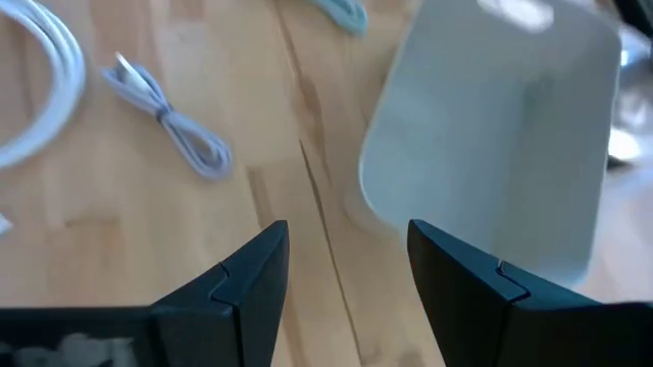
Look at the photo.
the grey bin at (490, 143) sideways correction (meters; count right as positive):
0.126
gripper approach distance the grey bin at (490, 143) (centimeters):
17.5
